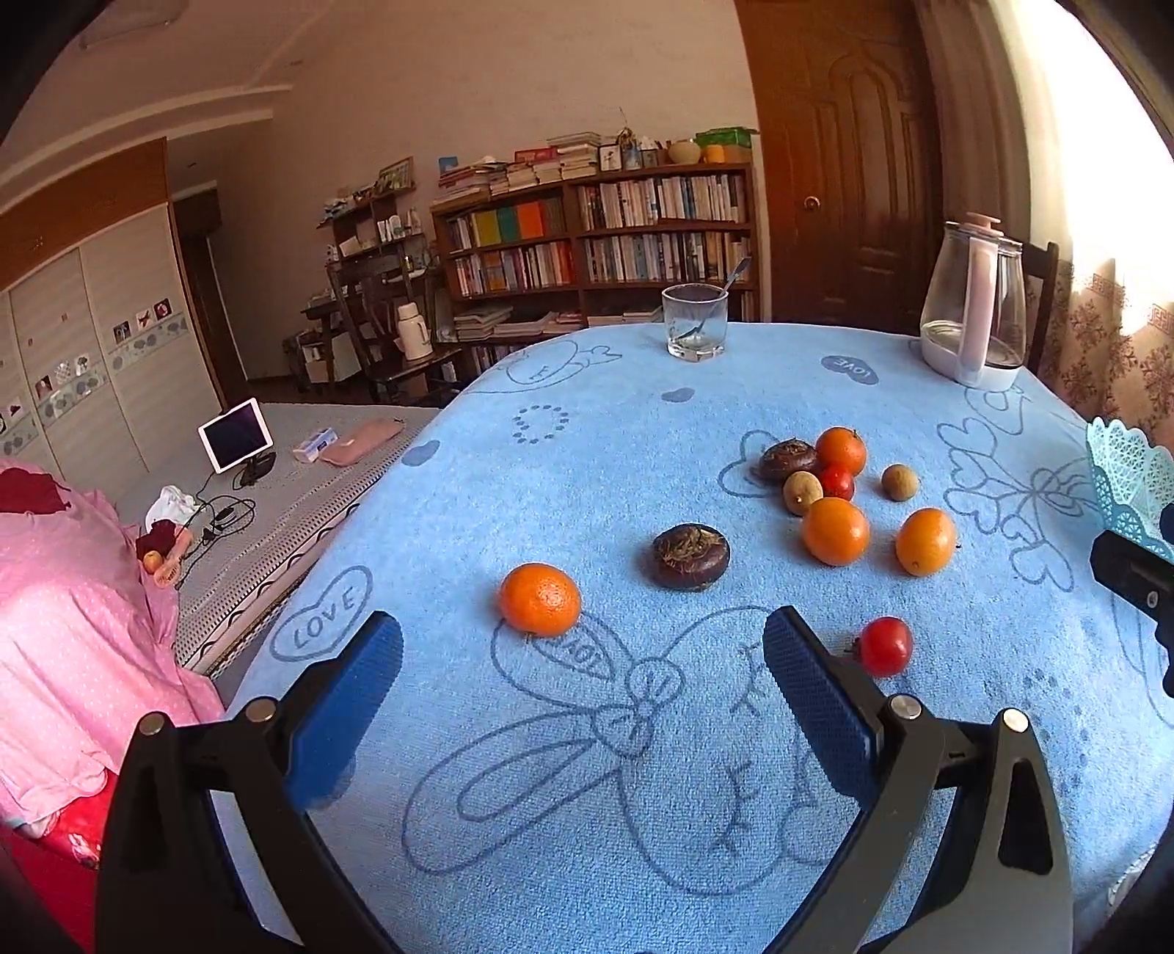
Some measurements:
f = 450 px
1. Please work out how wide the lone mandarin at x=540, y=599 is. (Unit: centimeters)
It measures about 4.1 centimeters.
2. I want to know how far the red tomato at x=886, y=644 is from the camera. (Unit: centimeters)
The red tomato at x=886, y=644 sits about 15.9 centimeters away.
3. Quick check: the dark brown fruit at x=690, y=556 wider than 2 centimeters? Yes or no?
yes
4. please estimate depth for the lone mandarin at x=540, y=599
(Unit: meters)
The camera is 0.203 meters from the lone mandarin at x=540, y=599.
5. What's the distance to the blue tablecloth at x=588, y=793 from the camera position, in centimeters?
That's 14.7 centimeters.
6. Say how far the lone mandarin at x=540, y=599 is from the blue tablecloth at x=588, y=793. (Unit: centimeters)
Best guess: 9.1 centimeters.
